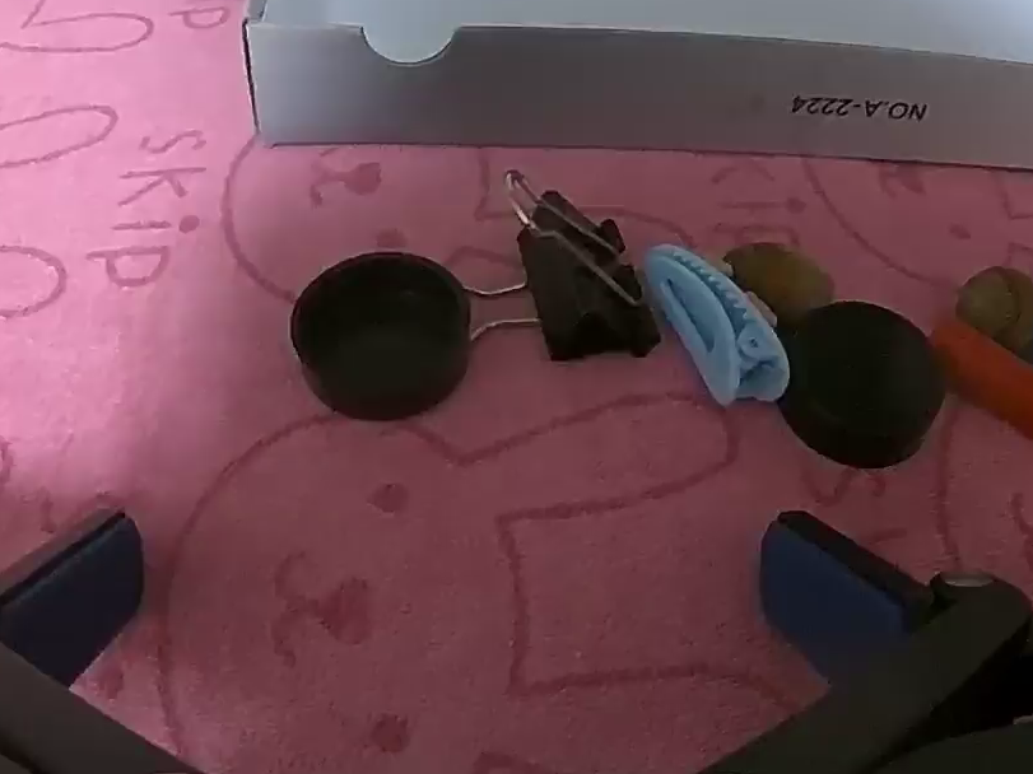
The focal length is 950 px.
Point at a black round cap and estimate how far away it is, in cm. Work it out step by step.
Position in the image: (380, 334)
Edge pixels: (291, 336), (468, 336)
Size in pixels = 468 - 291 = 177 px
True size ≈ 3.3 cm
Depth = focal length × true size / size in pixels = 950 × 3.3 / 177 = 17.7 cm
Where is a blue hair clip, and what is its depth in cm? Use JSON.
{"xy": [733, 345], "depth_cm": 16.9}
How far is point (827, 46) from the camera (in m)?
0.20
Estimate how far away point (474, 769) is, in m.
0.13
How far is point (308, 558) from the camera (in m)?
0.16
